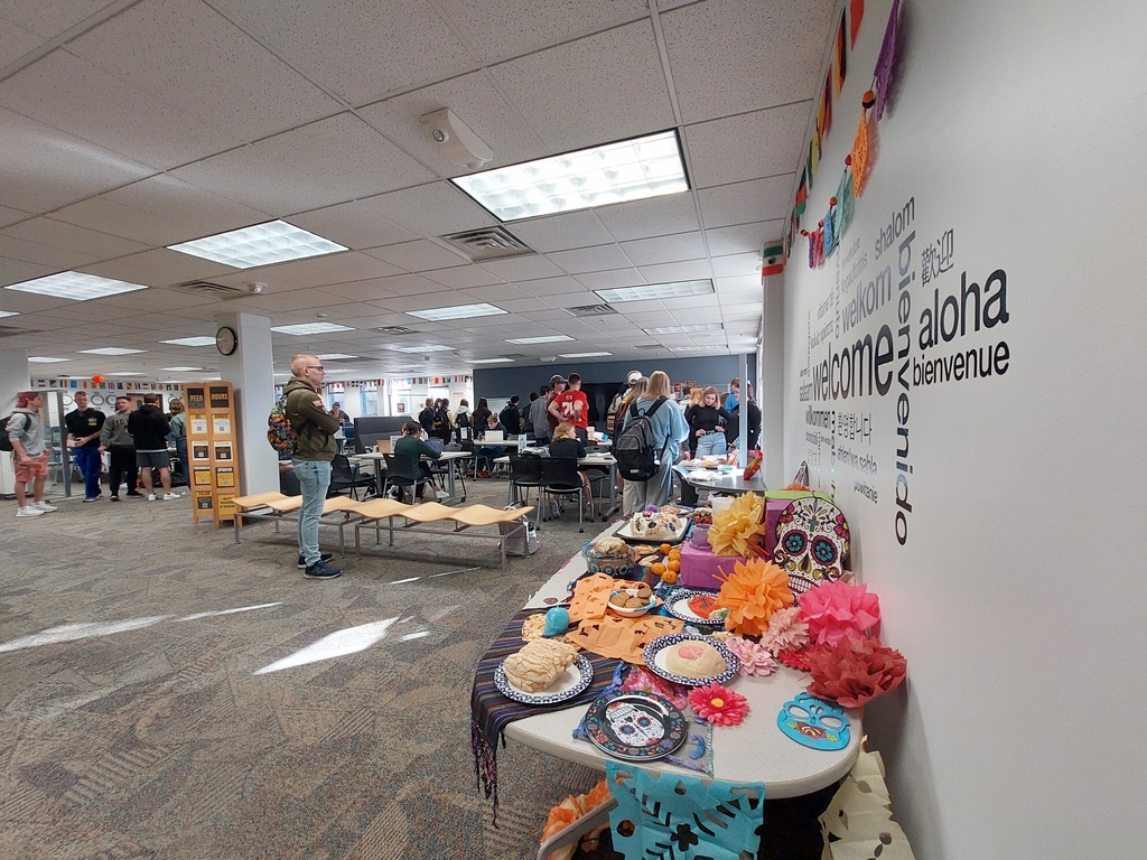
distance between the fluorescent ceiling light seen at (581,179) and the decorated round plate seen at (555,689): 246 cm
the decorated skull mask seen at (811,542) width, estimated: 20 cm
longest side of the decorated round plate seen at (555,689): 22 cm
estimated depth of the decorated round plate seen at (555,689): 130 cm
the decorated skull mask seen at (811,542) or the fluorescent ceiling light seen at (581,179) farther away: the fluorescent ceiling light
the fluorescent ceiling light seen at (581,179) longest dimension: 108 cm
